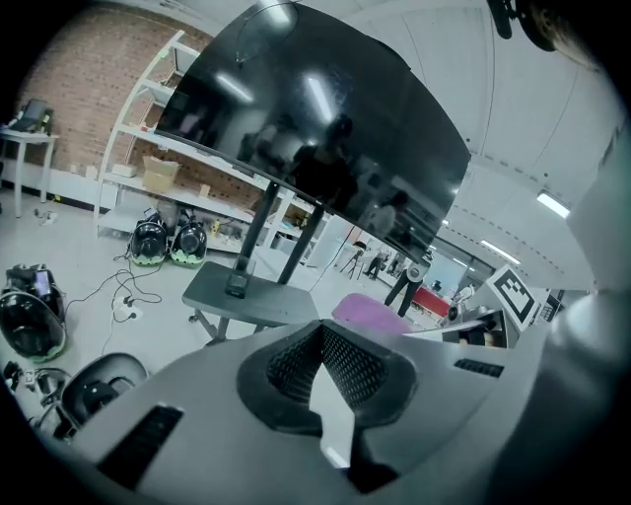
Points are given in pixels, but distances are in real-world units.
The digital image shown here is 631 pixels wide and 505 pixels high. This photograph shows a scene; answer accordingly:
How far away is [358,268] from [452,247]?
3.627m

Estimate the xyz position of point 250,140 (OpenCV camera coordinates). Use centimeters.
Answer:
(-19.3, -31.5, 35.5)

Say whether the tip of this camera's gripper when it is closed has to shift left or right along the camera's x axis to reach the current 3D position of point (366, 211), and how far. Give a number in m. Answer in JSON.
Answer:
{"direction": "right", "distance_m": 0.169}

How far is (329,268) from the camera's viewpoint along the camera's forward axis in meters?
3.655

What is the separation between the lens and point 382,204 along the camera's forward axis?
1.717 feet

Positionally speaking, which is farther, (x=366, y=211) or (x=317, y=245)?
(x=317, y=245)

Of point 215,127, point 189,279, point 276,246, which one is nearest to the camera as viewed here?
point 215,127

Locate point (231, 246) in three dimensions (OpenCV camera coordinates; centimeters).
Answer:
(-107.4, -3.6, 170.0)

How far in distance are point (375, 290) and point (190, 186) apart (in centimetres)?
442.2

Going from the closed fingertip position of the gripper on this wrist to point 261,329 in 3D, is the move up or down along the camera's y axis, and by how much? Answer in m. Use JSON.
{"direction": "down", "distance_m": 0.405}

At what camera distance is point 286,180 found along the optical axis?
42.3cm

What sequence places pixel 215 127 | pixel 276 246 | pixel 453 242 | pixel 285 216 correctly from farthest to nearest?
pixel 453 242, pixel 285 216, pixel 276 246, pixel 215 127

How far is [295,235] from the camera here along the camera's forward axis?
7.492 feet

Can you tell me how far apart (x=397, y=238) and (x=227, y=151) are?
70.2 cm

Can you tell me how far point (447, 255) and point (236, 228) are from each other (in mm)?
6259

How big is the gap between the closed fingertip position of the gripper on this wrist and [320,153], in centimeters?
46.3

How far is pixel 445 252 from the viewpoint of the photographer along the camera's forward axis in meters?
4.363

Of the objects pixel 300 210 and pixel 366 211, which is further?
pixel 300 210

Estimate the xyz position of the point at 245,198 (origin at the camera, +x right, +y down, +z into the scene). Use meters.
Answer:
(-1.118, -0.776, 2.100)

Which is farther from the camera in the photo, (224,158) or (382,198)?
(382,198)

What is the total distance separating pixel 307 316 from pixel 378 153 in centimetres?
65.3

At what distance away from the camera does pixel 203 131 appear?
1.002 ft

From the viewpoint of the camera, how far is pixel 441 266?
4359 millimetres

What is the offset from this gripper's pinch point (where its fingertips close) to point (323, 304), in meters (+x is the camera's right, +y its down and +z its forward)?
(0.077, 0.696, 1.832)

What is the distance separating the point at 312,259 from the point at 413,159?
100.38 inches

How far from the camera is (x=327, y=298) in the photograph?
2155mm

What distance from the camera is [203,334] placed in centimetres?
74.6
